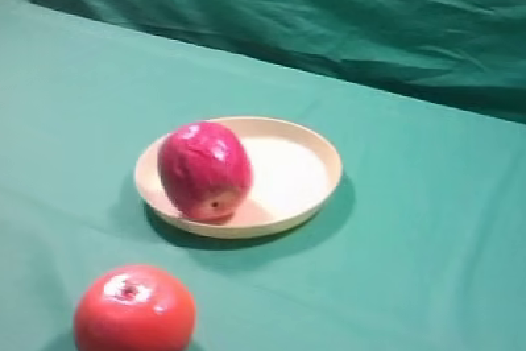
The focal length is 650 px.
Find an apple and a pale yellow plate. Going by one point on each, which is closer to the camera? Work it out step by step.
Apple: at (135, 316), depth ≈ 39.2 cm
Pale yellow plate: at (295, 164), depth ≈ 62.3 cm
Compare the depths: 39.2 < 62.3
Closer: apple
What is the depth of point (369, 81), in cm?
78.8
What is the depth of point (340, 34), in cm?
77.1
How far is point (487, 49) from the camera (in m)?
0.706
